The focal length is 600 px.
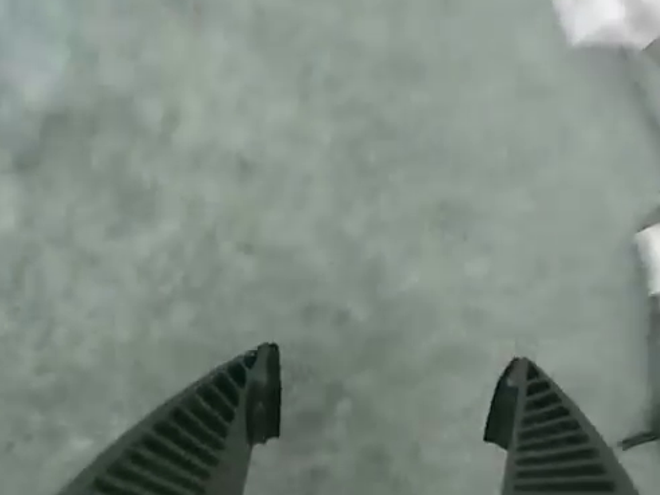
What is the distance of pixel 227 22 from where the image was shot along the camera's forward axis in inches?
9.41

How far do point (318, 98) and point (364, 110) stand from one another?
0.075ft

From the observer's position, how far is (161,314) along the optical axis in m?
0.186

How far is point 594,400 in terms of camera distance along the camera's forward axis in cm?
28.1

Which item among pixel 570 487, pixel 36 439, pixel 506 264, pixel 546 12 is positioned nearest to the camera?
pixel 570 487

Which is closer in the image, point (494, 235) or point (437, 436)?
point (437, 436)

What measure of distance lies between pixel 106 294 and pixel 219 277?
36 millimetres

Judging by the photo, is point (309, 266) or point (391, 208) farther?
point (391, 208)

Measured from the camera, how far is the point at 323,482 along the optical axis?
196 mm

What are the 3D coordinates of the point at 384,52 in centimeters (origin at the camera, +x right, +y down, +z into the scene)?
(2.5, -9.0, 28.2)

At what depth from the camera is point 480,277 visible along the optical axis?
0.267 m

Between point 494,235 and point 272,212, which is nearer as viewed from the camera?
point 272,212

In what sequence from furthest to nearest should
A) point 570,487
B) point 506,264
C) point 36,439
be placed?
point 506,264, point 36,439, point 570,487

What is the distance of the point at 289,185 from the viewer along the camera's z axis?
0.228 metres

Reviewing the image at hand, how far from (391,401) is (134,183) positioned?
11.7 centimetres

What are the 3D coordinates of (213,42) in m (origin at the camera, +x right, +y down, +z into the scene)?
(-0.044, -0.078, 0.232)

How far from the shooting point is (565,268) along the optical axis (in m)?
0.300

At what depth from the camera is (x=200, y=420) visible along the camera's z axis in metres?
0.104

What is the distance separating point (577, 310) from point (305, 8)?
19.1 centimetres

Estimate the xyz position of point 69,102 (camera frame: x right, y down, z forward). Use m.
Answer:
(-0.083, -0.046, 0.194)

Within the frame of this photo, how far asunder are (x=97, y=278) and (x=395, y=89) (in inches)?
6.35

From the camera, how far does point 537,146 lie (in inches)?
12.67

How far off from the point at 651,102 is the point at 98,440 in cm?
39.6
